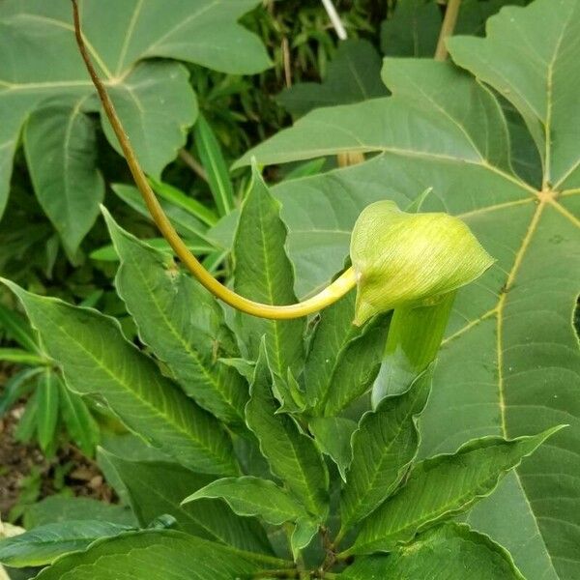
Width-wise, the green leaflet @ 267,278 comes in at 27 millimetres.
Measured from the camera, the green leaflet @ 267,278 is 558 millimetres away.
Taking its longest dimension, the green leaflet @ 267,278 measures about 98 millimetres.
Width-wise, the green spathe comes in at 53 millimetres.
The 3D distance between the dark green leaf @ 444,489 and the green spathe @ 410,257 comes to 98 millimetres.
